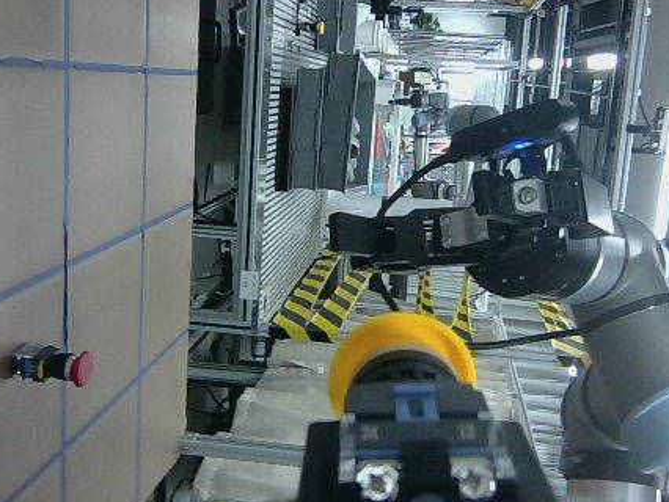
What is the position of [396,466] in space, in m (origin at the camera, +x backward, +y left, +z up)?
(-0.129, -0.011, -0.038)

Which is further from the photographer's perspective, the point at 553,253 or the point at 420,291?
the point at 420,291

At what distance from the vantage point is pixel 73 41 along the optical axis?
0.84m

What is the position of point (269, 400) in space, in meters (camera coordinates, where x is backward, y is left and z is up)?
(-2.069, 0.181, -0.417)

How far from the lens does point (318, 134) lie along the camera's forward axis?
218.9 centimetres

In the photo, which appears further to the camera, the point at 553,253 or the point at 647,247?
the point at 647,247

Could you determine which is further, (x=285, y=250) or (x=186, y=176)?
(x=285, y=250)

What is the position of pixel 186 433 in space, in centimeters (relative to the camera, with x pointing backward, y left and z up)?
(-146.4, 29.0, -35.7)

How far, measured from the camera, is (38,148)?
2.629 ft

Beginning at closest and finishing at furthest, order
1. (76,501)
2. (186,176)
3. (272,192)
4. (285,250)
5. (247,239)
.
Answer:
1. (76,501)
2. (186,176)
3. (247,239)
4. (272,192)
5. (285,250)

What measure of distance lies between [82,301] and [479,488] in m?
0.90

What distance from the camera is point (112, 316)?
1049 millimetres

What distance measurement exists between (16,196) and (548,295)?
0.58m

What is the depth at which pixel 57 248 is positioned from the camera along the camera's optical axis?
870 mm

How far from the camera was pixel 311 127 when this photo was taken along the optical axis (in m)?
2.18

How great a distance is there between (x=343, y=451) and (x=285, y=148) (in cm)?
204.9

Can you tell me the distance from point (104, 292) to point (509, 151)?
72.3 cm

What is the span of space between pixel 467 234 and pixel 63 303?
2.116ft

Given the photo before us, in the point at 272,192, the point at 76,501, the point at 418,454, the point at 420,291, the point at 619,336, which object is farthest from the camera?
the point at 272,192

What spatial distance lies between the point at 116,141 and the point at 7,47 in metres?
0.28

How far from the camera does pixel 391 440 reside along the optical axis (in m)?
0.14

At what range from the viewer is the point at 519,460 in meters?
0.14

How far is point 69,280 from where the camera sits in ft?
2.99
